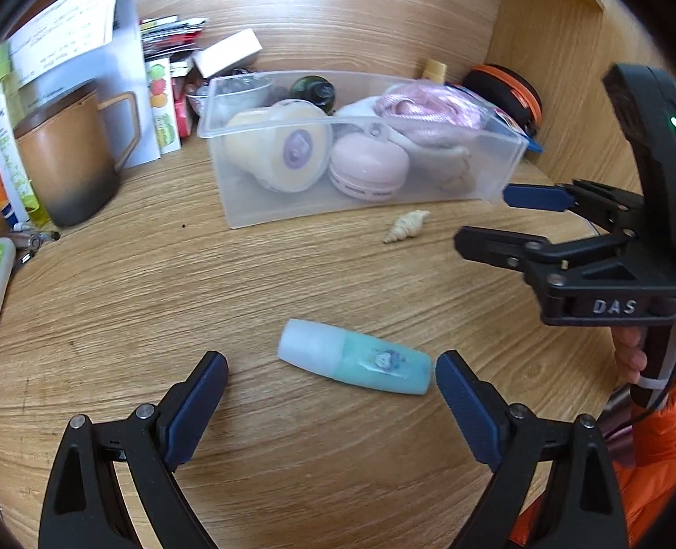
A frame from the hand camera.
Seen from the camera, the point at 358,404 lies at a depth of 116 mm.
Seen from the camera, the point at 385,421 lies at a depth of 111 mm.
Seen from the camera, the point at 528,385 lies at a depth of 127 mm.
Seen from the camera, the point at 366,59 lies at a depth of 327 mm.
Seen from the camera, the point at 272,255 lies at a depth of 164 mm.
